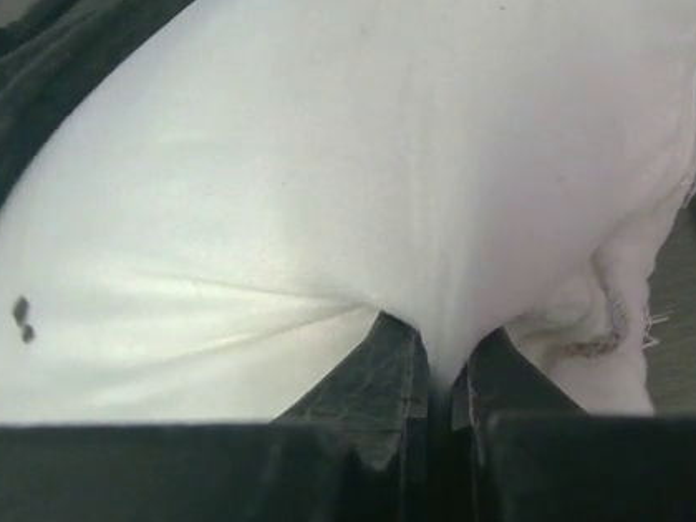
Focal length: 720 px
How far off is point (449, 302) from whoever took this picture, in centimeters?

11.6cm.

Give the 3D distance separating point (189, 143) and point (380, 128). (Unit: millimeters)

46mm.

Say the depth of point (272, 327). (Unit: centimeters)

14.0cm.

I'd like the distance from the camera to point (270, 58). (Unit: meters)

0.149m.

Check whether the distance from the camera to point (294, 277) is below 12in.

Yes.

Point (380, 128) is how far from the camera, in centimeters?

13.0cm.

